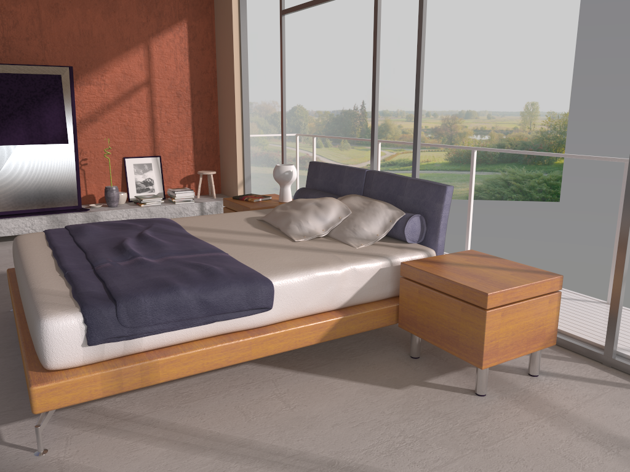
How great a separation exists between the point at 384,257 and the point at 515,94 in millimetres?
21177

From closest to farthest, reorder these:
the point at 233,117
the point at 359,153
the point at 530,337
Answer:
the point at 530,337
the point at 233,117
the point at 359,153

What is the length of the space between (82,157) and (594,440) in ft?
19.8

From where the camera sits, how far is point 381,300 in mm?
3188

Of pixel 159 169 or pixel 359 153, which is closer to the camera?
pixel 159 169

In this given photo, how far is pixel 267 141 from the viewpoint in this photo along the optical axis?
23.9m

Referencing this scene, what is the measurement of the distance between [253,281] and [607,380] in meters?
1.94

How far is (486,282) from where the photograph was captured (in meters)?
2.70

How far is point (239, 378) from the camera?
9.52ft

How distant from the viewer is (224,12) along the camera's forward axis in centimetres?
672

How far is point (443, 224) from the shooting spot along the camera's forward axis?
342 centimetres

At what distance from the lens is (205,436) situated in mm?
2387

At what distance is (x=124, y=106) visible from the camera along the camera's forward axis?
663 centimetres

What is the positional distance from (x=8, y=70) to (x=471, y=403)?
5.51m

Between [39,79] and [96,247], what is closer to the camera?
[96,247]

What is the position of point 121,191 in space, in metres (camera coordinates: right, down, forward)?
(-2.41, -0.56, 6.81)

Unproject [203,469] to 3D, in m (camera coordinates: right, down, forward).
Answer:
(-0.44, 0.93, 2.17)

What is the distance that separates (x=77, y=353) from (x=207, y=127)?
208 inches

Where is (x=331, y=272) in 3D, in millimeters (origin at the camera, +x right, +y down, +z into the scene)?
(91, 197, 2935)

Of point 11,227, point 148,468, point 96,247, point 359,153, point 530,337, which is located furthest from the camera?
point 359,153

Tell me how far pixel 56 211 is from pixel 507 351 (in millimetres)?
5171

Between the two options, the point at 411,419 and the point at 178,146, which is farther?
the point at 178,146

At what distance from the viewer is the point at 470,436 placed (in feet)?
7.86
